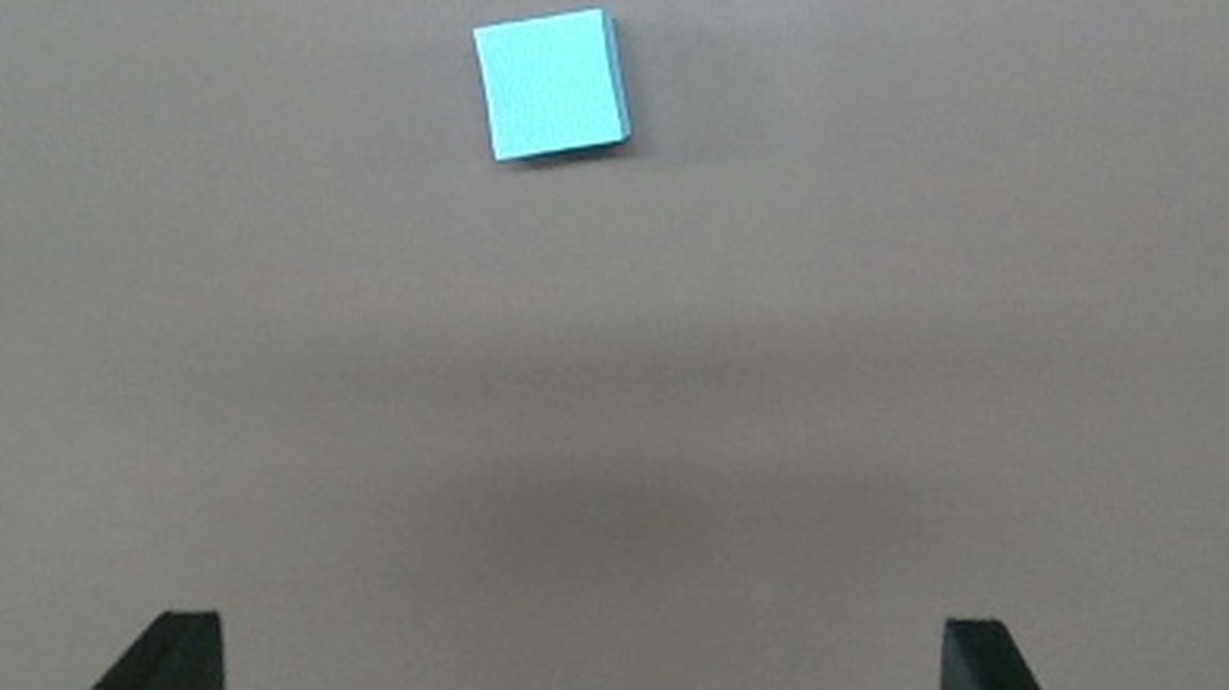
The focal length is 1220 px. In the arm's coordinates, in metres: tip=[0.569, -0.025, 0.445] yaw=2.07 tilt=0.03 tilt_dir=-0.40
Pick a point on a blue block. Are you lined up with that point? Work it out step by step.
Blue block: at (547, 67)
Spot straight below the gripper: (668, 209)
Gap right in the picture ≈ -0.052 m
Gap up in the picture ≈ 0.073 m
Picture right, in the arm's axes = (cos(yaw), sin(yaw)) = (cos(2.07), sin(2.07)) = (-0.479, 0.878)
Picture up, in the arm's axes = (-sin(yaw), cos(yaw)) = (-0.878, -0.479)
Move = gap right × picture right + gap up × picture up = -0.052 × (-0.479, 0.878) + 0.073 × (-0.878, -0.479) = (-0.039, -0.081) m
New position = tip + move = (0.569, -0.025) + (-0.039, -0.081) = (0.530, -0.106) m
Length of the move = √((-0.039)² + (-0.081)²) = 0.090 m
Lined up (within 0.02 m)? 0.090 ≥ 0.02, so no
